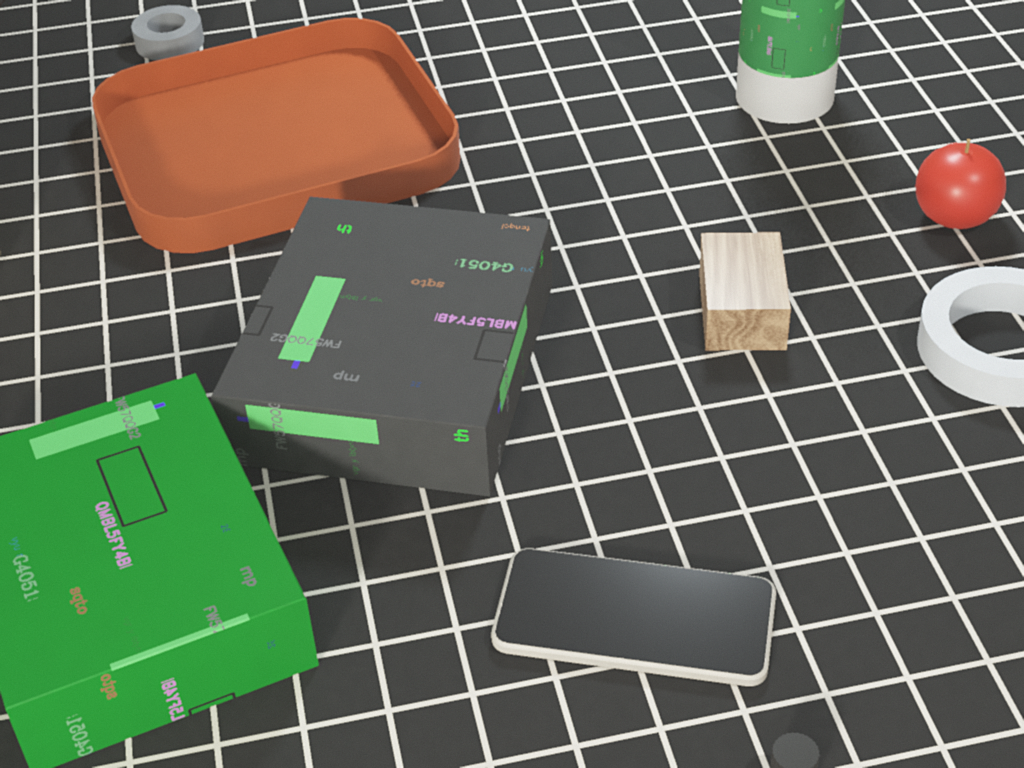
For this photo, is the tray near (x=272, y=132) or the block near (x=744, y=291) closer to the camera?
The block.
I'd like the distance from the camera to the spot at pixel (x=712, y=401). In centimeters, please.
104.1cm.
Is the spot at pixel (x=156, y=111) less than 95cm out from the lens? Return a boolean.
False
If I'm looking through this camera, how far away is the phone near (x=636, y=616) (centimeters)?
90.5cm.
Based on this photo, what's the distance between the block near (x=744, y=291) and the tray near (x=272, y=132) (centimeters)?
41.9cm.
